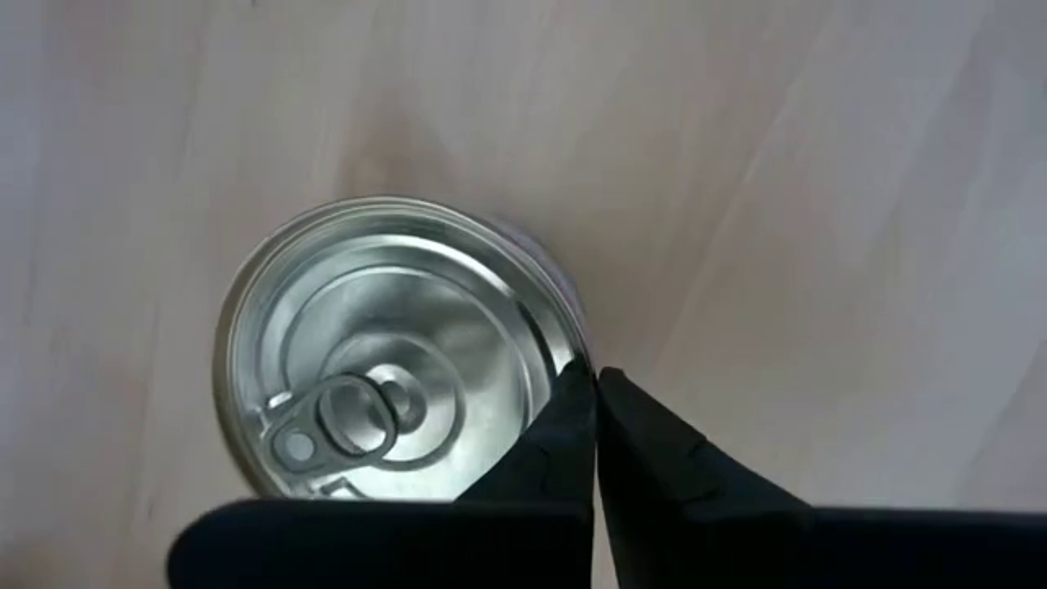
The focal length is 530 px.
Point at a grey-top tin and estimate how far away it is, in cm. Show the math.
Position in the image: (398, 337)
Opposite edges: (215, 347), (584, 347)
Apparent span = 584 - 215 = 369 px
Physical span: about 7.6 cm
Distance = focal length * physical span / apparent span = 530 * 7.6 / 369 = 10.9 cm
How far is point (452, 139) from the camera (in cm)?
12.8
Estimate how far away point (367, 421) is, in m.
0.107
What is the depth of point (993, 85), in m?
0.109
